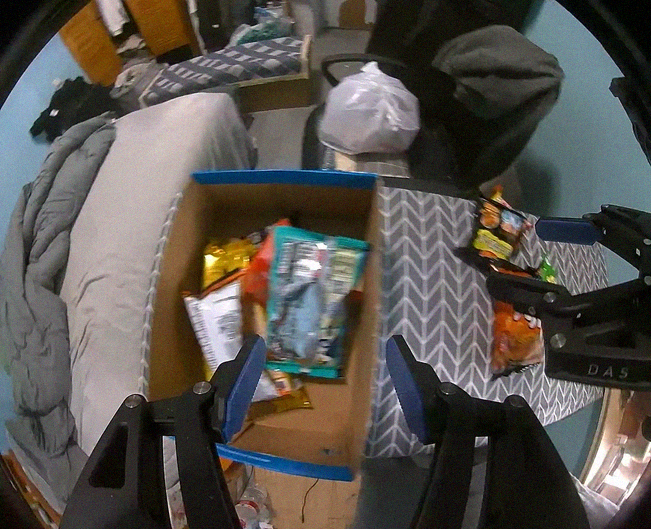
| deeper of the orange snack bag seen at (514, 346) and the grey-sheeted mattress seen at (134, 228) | the grey-sheeted mattress |
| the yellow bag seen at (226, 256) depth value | 0.305 m |
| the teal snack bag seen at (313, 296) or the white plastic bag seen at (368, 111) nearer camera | the teal snack bag |
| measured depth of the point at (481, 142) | 0.412 m |
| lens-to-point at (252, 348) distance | 0.104 m |
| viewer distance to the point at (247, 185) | 0.273 m |
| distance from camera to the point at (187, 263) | 0.274 m |
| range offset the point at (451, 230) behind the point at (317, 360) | 0.080 m |
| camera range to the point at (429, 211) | 0.349 m |
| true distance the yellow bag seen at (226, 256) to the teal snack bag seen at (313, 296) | 0.137 m |
